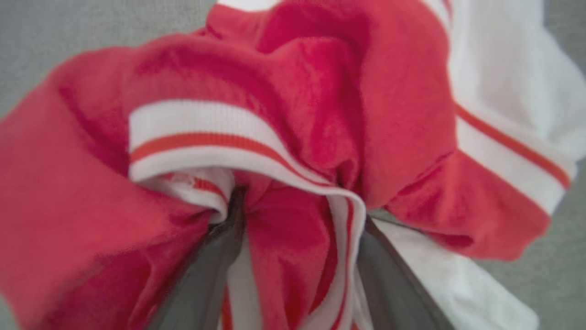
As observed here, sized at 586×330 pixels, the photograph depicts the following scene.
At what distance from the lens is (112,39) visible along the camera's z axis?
15.7 centimetres

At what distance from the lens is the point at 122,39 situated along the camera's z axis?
15.6 centimetres

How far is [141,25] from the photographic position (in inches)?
6.09

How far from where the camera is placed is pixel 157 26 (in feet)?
0.499
